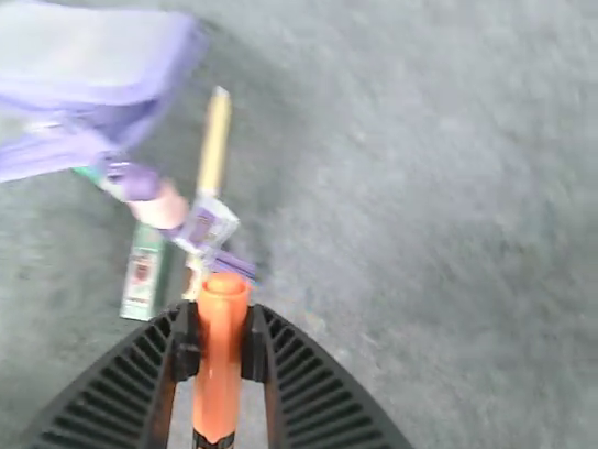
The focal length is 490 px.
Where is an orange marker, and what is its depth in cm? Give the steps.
Location: (222, 298)
Endpoints: (195, 385), (239, 389)
Size in the image = sqrt((239 - 195)**2 + (389 - 385)**2) = 44 px
Physical size ~ 1.1 cm
Distance = focal length * physical size / size in the image = 490 * 1.1 / 44 = 12.2 cm
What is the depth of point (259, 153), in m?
0.317
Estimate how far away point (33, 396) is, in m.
0.300
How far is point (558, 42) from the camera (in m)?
0.308
